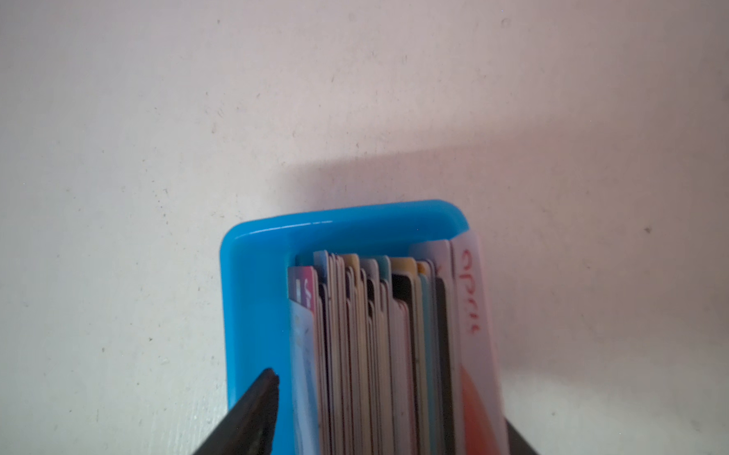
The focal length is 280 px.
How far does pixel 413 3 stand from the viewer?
14.2 cm

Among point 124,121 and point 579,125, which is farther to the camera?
point 124,121

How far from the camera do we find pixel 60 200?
0.180m

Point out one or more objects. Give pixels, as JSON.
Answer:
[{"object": "blue tray", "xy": [254, 281]}, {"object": "cards", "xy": [364, 344]}]

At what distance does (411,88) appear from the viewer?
13.9 cm

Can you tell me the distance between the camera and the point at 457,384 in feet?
0.211

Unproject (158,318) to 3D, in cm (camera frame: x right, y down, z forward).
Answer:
(-12.2, 5.0, 16.0)

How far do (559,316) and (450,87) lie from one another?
0.360 feet

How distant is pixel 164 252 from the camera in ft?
0.531

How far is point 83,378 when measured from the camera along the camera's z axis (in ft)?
0.552

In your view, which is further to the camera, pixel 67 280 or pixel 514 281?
pixel 67 280

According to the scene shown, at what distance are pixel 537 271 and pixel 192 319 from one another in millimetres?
180

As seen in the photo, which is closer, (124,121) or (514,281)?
(514,281)

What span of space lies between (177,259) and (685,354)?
0.243 meters

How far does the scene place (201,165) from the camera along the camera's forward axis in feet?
0.525

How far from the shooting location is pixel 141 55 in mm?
174

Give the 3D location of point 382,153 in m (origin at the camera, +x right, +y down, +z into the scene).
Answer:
(0.009, -0.035, 0.140)

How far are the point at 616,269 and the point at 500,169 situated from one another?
6.1 centimetres
